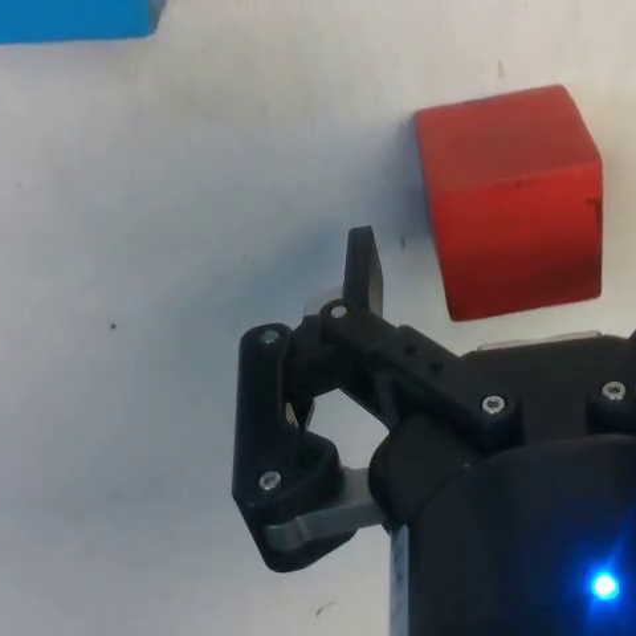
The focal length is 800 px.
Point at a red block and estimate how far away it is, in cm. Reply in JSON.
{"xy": [512, 199], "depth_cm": 22.0}
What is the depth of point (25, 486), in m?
0.360
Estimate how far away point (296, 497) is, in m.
0.142
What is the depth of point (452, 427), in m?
0.141
